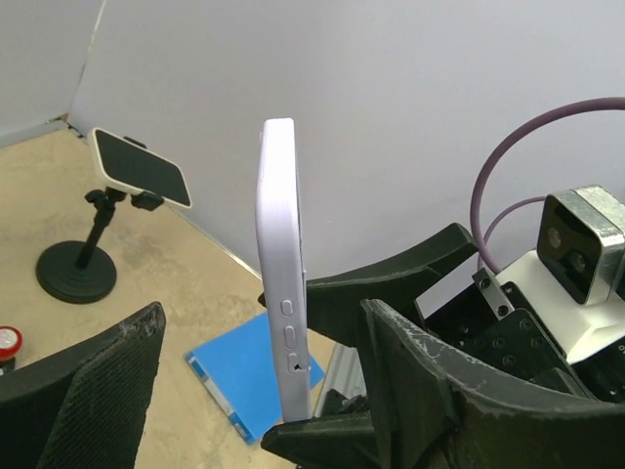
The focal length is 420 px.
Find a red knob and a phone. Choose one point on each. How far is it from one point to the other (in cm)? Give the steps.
Red knob: pixel (3, 339), depth ≈ 44.5 cm
Phone: pixel (276, 215), depth ≈ 11.6 cm
Difference in the image plane ≈ 32.4 cm
Depth difference = 44.5 − 11.6 = 32.9 cm
Distance = √(difference in the image plane² + depth difference²) = √(32.4² + 32.9²) = 46.2 cm
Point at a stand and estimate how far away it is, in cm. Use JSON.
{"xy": [75, 266], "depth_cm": 62.2}
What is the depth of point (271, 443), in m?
0.17
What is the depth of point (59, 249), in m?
0.63
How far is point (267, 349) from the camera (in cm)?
73.1
